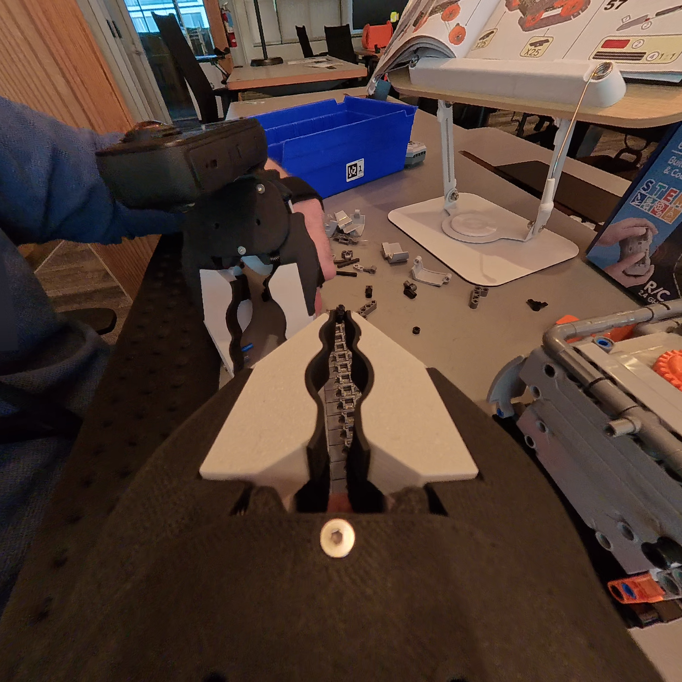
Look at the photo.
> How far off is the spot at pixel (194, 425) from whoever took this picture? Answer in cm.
Maybe 7.4 cm.
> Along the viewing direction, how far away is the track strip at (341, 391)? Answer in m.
Somewhere near 0.243 m.
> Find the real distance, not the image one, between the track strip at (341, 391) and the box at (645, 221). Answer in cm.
Around 33.9 cm, point to point.
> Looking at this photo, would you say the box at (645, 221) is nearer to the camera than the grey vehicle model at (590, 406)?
nope
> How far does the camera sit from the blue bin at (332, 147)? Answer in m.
0.461 m from the camera.
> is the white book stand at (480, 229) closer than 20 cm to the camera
nope
